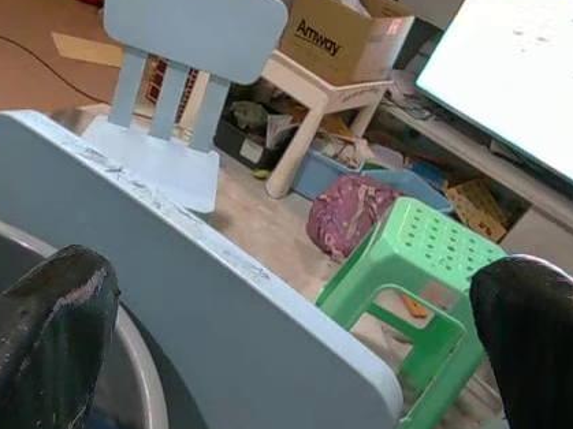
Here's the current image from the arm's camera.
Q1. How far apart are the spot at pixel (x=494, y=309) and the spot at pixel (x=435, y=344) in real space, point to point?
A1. About 111.5 cm

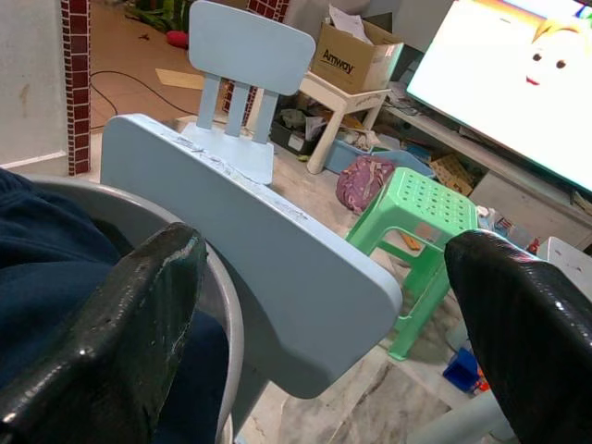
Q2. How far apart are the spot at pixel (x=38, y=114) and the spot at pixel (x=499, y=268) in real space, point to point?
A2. About 111.7 cm

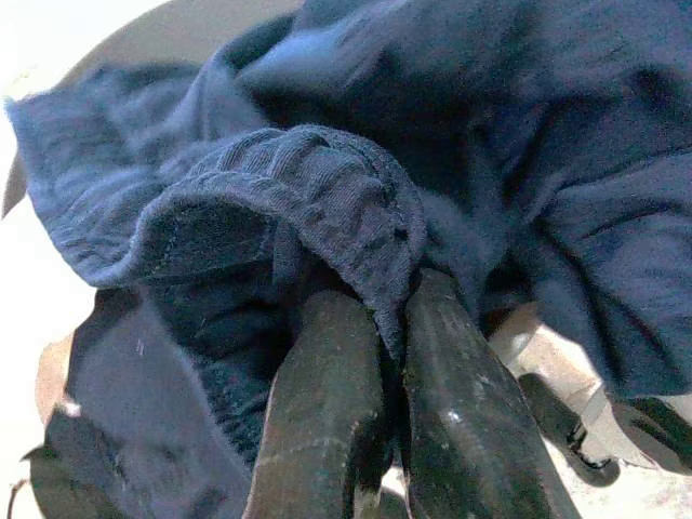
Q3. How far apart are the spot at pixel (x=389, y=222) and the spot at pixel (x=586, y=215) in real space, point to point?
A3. About 5.8 cm

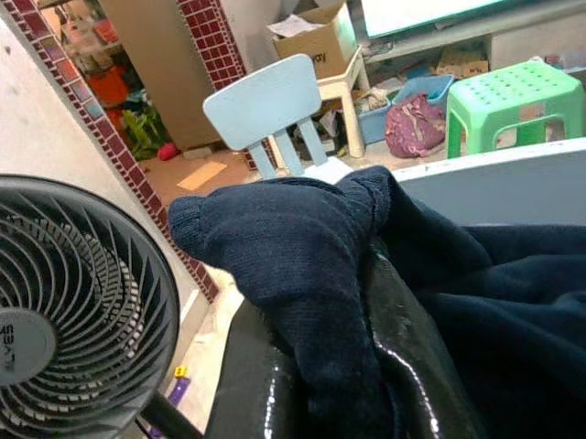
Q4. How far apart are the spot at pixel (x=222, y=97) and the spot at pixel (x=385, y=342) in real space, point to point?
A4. About 102.4 cm

